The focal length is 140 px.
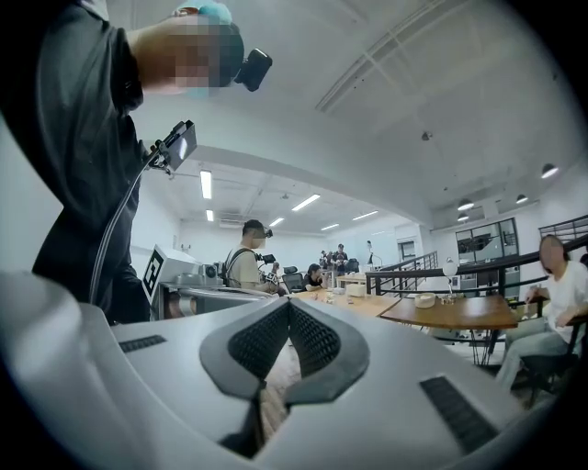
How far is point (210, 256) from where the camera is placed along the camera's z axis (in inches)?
232.80

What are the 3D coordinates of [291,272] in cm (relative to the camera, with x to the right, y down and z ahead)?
(3.7, 89.4, 303.6)

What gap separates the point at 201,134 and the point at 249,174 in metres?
2.597

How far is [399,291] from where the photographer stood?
4.536 ft

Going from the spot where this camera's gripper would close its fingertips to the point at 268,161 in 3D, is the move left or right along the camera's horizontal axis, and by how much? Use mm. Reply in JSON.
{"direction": "left", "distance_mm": 213}

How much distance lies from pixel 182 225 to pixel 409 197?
28.709 ft

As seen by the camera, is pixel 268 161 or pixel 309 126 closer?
pixel 268 161

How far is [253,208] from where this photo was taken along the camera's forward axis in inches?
236.78

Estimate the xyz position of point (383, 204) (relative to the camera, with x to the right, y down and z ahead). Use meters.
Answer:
(1.888, -0.568, 2.465)

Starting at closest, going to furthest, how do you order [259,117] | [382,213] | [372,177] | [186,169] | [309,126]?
[259,117] → [309,126] → [372,177] → [186,169] → [382,213]

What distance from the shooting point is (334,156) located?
1818 mm

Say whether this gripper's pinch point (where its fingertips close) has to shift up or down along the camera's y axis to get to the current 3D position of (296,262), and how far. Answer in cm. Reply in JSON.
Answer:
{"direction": "down", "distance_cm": 158.6}

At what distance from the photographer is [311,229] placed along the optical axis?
7258 millimetres

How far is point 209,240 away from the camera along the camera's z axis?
236.75 inches

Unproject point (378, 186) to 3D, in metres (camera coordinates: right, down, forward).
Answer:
(1.645, -0.853, 2.274)

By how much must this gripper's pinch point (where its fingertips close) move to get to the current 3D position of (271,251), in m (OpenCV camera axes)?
(-0.933, 0.898, 6.841)

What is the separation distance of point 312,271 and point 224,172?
3.222 m

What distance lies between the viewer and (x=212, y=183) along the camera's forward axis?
3652 mm

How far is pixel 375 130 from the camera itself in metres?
2.172

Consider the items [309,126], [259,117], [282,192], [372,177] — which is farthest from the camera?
[282,192]

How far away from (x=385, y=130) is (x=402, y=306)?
313.6cm

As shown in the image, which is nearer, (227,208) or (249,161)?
(249,161)

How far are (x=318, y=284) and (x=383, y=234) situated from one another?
5160 millimetres

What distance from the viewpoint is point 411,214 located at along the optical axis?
9.965ft

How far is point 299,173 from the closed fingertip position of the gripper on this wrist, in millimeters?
1651

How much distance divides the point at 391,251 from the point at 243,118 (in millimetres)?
6769

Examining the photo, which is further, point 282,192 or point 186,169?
point 282,192
